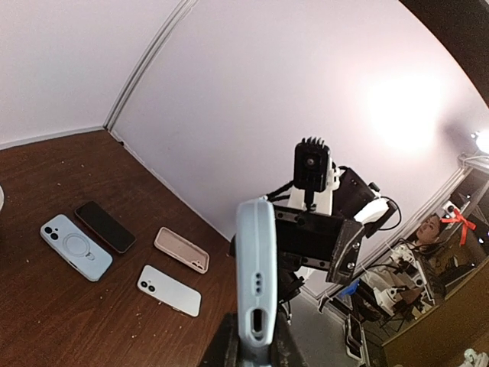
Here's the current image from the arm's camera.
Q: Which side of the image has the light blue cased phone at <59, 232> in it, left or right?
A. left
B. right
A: A
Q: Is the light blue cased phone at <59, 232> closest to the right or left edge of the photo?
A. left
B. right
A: A
